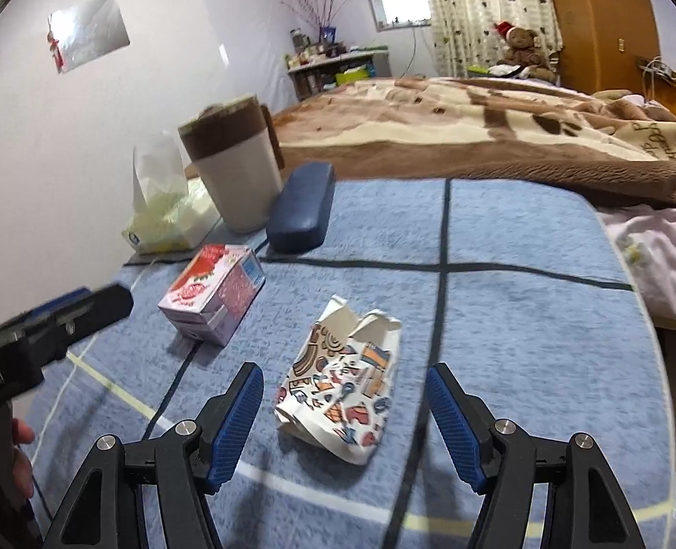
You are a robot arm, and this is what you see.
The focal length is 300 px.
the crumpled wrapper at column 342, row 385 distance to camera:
4.8 inches
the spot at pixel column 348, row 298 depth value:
7.7 inches
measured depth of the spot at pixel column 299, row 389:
5.1 inches
